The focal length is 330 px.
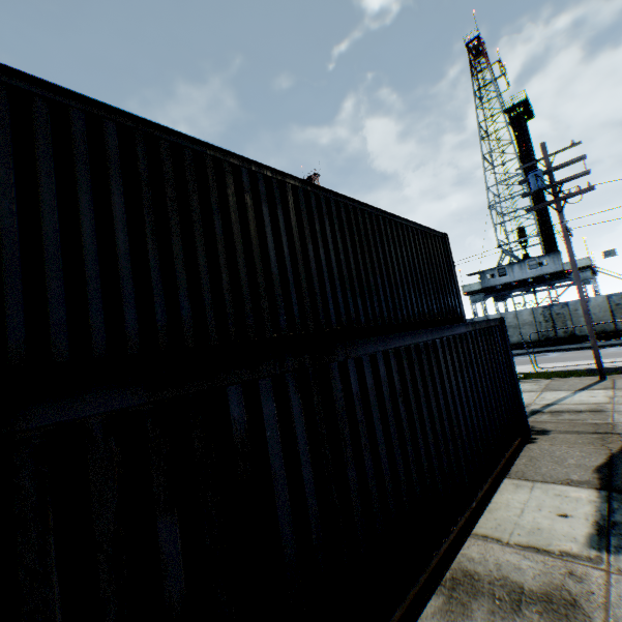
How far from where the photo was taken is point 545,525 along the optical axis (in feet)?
15.2

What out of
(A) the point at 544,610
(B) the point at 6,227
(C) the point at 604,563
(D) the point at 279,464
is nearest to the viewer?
(D) the point at 279,464

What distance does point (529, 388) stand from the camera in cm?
1321

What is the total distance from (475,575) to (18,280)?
18.9ft

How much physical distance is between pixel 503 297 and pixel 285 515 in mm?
46823

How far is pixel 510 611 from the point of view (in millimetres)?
3371

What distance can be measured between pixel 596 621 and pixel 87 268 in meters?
5.96

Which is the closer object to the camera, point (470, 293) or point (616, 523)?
point (616, 523)

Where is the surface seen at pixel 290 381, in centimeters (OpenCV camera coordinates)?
(-18, 63, 294)

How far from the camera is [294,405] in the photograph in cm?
292

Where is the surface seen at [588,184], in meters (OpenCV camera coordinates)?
(10.90, -4.94, 12.83)

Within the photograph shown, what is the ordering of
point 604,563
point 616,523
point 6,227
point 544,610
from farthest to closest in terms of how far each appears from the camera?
point 616,523
point 604,563
point 544,610
point 6,227

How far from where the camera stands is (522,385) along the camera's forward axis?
14.0 meters

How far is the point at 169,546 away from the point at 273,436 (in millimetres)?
974

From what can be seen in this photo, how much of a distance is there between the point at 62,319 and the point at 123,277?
2.23 ft

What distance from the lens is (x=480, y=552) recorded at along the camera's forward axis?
170 inches

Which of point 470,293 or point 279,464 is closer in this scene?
point 279,464

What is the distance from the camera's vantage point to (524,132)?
35444 mm

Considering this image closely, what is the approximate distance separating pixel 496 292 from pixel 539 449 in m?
35.2

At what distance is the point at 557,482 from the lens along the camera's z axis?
5702 mm

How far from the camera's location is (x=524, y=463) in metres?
6.68

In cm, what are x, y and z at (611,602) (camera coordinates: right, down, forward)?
(302, 294, 326)

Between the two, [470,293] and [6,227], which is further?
[470,293]
